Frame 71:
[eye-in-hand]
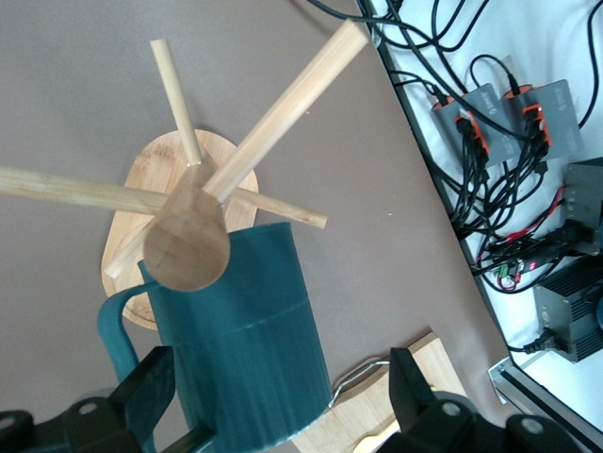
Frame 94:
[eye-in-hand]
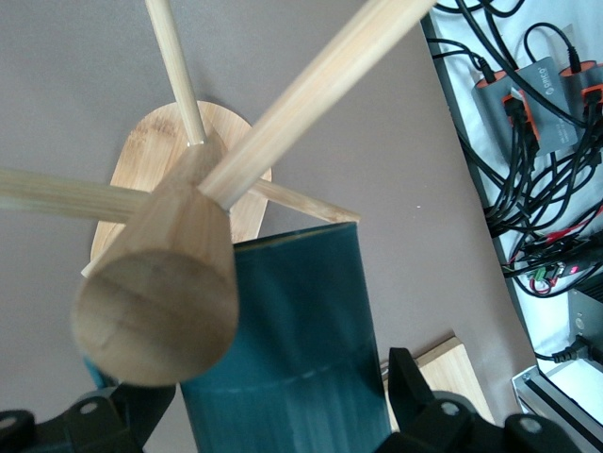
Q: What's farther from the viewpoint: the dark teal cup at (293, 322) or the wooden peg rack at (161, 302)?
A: The dark teal cup, by depth.
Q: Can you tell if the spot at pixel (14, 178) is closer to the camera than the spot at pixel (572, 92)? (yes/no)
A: Yes.
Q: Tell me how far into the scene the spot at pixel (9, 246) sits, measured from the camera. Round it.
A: Looks like 31 centimeters.
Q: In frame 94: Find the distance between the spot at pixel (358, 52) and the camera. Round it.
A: I'd estimate 7 centimeters.
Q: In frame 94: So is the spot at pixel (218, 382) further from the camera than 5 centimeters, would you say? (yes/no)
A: Yes.
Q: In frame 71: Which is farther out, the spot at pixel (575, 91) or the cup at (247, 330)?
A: The farther one is the spot at pixel (575, 91).
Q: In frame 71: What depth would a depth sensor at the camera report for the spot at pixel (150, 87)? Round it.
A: Depth: 35 centimeters.
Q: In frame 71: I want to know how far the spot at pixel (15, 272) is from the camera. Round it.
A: I'd estimate 36 centimeters.
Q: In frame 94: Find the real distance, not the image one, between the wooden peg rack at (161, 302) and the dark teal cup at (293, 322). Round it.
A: Straight line: 6 centimeters.
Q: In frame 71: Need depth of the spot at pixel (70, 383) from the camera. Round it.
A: About 40 centimeters from the camera.
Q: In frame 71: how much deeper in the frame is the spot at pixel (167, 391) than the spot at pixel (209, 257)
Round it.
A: Around 4 centimeters deeper.
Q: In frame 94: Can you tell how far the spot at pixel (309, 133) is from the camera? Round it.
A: Maybe 34 centimeters.
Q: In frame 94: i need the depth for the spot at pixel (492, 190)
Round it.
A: It's about 40 centimeters away.
